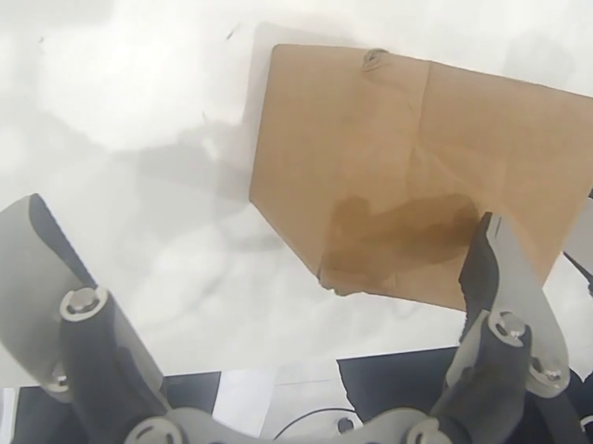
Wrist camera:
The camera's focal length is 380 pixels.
Query: how long the cardboard is in metres? Just the number.
Result: 0.128
Query: To pick up the cardboard, how wide is it across in metres? Just the number.
Result: 0.078
